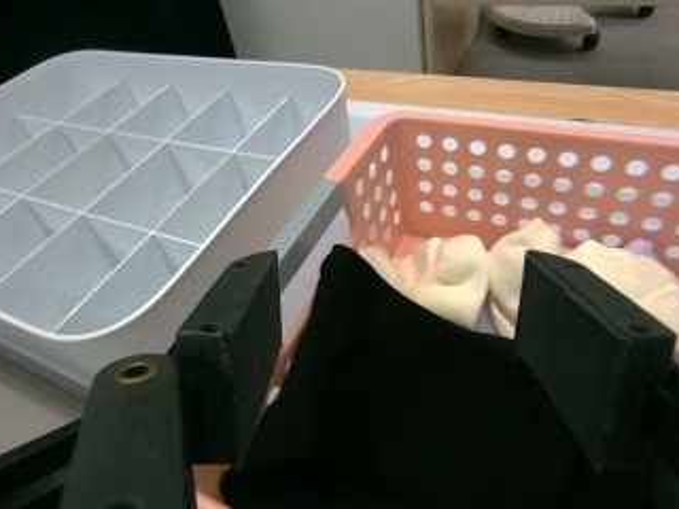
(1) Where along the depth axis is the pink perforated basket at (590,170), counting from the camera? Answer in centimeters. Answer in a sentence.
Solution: The pink perforated basket at (590,170) sits 21.9 cm from the camera.
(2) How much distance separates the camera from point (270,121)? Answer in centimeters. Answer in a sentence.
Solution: In this image, the depth of point (270,121) is roughly 33.3 cm.
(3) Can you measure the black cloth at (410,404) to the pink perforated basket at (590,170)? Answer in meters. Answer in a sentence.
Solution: A straight line from the black cloth at (410,404) to the pink perforated basket at (590,170) would be 0.143 m long.
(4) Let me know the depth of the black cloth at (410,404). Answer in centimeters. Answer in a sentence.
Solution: In camera coordinates, the black cloth at (410,404) has a depth of 18.1 cm.
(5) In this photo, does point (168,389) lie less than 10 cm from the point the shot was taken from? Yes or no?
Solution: Yes.
